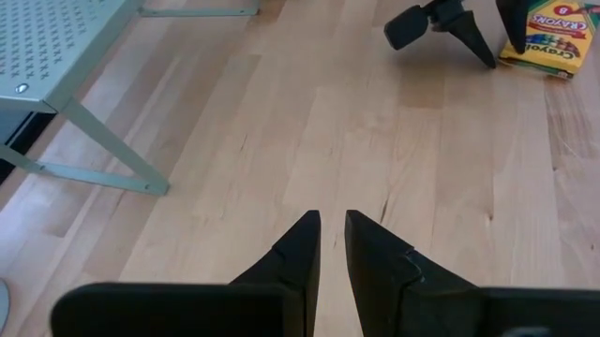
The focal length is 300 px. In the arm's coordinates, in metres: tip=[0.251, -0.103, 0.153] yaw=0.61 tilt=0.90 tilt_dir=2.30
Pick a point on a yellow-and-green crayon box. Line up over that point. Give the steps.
Yellow-and-green crayon box: at (563, 21)
Going straight down, the gripper lands at: (346, 297)
Offset right in the image ~ 0.256 m
Offset up in the image ~ 0.271 m
Image right, in the arm's axes = (cos(yaw), sin(yaw)) = (cos(0.61), sin(0.61)) = (0.820, 0.573)
Image up, in the arm's axes = (-sin(yaw), cos(yaw)) = (-0.573, 0.820)
Move = offset right * image right + offset up * image up = 0.256 * (0.820, 0.573) + 0.271 * (-0.573, 0.820) = (0.055, 0.369) m
Target = tip + move = (0.251, -0.103) + (0.055, 0.369) = (0.306, 0.266) m
Distance to move = sqrt(0.055**2 + 0.369**2) = 0.373 m
Lined up before the move (within 0.02 m)? 0.373 >= 0.02, so no
